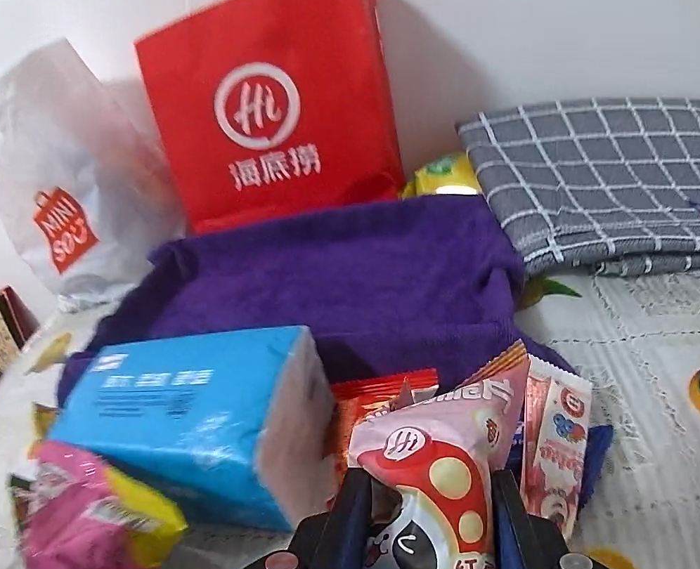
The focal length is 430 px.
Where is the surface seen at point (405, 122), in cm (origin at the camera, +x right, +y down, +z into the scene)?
(5.7, -18.9, 47.6)

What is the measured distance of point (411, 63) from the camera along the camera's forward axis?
0.439m

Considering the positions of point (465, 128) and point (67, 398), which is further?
point (465, 128)

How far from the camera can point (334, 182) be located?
0.414 m

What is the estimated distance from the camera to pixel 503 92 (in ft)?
1.439

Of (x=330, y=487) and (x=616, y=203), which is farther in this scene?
(x=616, y=203)

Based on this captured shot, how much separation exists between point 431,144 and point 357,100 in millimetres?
144

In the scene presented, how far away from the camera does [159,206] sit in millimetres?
462

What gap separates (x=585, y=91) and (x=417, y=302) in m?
0.342

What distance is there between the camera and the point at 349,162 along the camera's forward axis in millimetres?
402

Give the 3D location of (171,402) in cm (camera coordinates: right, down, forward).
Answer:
(-8.7, 5.1, 18.9)

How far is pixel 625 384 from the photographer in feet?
0.660

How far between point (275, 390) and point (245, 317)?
17.9cm

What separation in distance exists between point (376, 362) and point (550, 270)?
0.531ft

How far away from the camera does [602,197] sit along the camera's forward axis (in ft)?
1.092

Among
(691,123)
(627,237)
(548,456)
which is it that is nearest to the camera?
(548,456)

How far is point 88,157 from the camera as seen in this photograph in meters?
0.391

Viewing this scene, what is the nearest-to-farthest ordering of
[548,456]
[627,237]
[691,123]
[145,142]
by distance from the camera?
[548,456], [627,237], [691,123], [145,142]

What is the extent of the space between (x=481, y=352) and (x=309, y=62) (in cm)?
29.6

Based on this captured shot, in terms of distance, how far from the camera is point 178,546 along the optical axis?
0.598 ft

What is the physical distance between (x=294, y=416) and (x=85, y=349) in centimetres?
23.7

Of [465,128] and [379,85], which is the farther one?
[465,128]

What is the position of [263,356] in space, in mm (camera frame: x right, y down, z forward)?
(-42, 33, 202)
